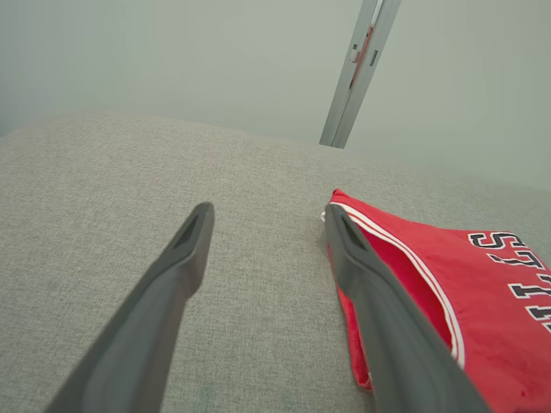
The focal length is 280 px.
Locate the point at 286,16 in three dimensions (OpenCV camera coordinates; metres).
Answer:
(0.024, -0.429, 0.611)

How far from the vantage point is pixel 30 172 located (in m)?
0.27

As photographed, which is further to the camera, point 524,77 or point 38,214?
point 524,77

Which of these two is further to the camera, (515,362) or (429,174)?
(429,174)

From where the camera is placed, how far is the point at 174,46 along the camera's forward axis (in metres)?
0.64

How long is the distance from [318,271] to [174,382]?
13.5 cm

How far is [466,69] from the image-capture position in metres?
0.68

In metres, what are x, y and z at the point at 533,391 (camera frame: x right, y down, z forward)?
(0.156, 0.112, 0.169)

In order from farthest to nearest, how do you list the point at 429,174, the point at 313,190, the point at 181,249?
1. the point at 429,174
2. the point at 313,190
3. the point at 181,249

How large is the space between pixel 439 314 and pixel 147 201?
0.855 ft

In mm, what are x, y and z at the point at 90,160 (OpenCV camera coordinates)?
(-211, -53, 304)

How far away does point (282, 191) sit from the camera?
1.059 ft

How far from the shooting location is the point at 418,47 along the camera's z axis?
65.2 centimetres

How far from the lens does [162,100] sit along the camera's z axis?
721 mm

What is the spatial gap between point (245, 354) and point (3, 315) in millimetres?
159

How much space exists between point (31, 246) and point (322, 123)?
694 mm

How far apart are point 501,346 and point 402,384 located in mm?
195

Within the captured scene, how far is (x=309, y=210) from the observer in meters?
0.30

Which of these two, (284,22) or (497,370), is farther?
(284,22)

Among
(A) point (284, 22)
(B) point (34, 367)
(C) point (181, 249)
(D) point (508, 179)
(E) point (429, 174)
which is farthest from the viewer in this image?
(D) point (508, 179)

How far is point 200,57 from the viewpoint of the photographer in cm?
65.9

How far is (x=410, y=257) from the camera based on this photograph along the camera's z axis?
22.6 cm

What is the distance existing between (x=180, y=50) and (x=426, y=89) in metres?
0.62
